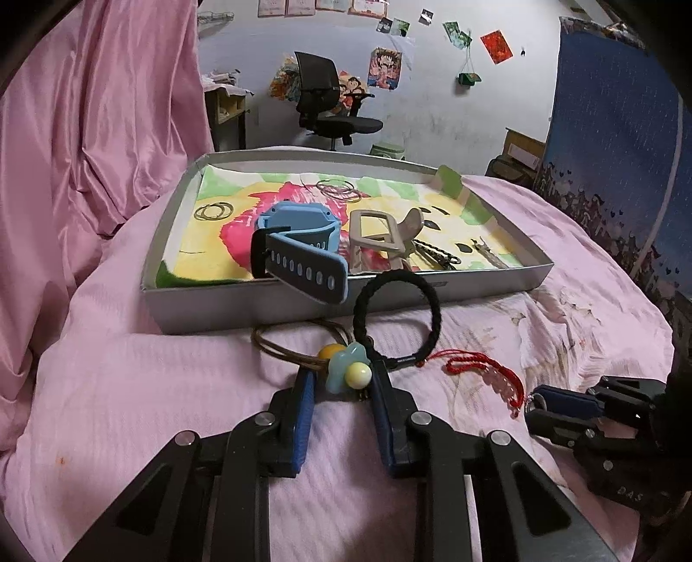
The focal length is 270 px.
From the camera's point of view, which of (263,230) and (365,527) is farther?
(263,230)

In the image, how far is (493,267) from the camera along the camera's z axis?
9.24 inches

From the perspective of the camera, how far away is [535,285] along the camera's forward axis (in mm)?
220

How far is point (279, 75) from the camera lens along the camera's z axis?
136.9 centimetres

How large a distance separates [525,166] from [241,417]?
1.822 metres

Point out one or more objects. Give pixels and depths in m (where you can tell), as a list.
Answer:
- tray (258, 303): 0.126 m
- flower hair tie (346, 374)
- pink bedspread (130, 388): 0.091 m

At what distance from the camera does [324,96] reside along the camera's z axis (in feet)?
4.101

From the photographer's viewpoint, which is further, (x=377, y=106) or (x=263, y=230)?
(x=377, y=106)

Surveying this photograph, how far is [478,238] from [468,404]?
0.227 meters

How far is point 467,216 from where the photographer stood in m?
0.315

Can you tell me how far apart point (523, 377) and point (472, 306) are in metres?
0.066

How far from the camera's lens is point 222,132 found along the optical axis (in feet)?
5.039

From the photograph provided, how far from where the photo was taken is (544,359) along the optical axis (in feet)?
0.509

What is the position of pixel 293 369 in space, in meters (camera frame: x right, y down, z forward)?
(-0.022, 0.031, 0.119)

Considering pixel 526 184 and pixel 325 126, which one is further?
pixel 325 126

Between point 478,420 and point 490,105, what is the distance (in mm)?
2844

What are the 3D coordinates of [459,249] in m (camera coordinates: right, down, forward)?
(0.119, -0.052, 0.247)

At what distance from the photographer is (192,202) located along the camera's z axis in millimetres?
220
